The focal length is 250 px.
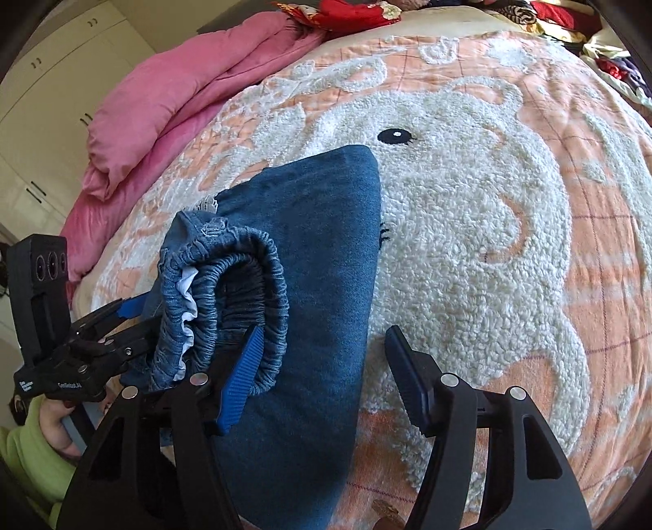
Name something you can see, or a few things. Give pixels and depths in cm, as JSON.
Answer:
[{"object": "elastic waistband", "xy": [245, 294], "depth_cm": 11.4}, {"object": "pink quilt", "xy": [183, 90], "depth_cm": 42.2}, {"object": "pants", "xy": [318, 253], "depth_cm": 12.5}]

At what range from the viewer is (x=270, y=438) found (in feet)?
0.329

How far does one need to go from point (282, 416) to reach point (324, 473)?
0.036 metres

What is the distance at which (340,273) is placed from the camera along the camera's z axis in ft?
0.383

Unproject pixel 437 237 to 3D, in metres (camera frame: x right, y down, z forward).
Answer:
(0.061, -0.016, 0.122)

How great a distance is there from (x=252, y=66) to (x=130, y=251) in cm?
64.6

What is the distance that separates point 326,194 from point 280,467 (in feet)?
0.483

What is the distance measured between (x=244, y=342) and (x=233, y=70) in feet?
2.632

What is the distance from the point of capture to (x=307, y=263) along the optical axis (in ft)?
0.414

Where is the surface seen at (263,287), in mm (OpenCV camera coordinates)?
(-28, 9, 114)

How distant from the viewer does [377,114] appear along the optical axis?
0.695 ft

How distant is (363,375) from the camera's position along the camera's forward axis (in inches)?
4.41

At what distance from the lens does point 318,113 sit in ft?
0.845

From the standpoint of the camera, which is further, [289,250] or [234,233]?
[289,250]

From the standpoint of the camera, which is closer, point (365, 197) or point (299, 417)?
point (299, 417)

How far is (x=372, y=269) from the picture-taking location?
119mm

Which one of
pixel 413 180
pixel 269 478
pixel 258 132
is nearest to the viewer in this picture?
pixel 269 478

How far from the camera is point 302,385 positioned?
0.104 meters
